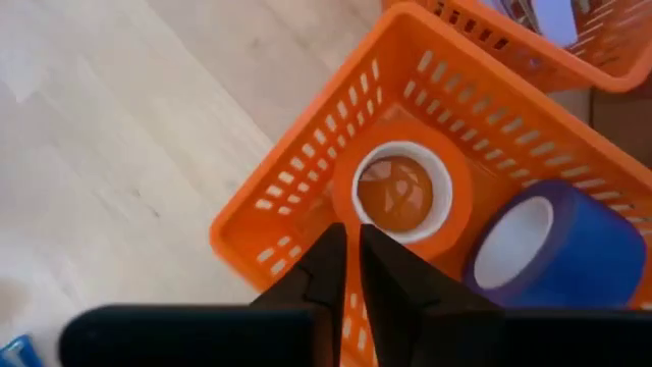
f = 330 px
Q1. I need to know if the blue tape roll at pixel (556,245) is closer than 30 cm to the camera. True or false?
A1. True

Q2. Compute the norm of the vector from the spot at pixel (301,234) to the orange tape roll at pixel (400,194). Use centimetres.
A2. From the spot at pixel (301,234) to the orange tape roll at pixel (400,194) it is 5.4 cm.

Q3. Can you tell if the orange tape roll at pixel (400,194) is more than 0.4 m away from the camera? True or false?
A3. False

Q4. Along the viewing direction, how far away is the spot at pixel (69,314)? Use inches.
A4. From where the picture was taken, the spot at pixel (69,314) is about 7.1 in away.

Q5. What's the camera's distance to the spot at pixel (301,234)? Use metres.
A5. From where the picture was taken, the spot at pixel (301,234) is about 0.169 m away.

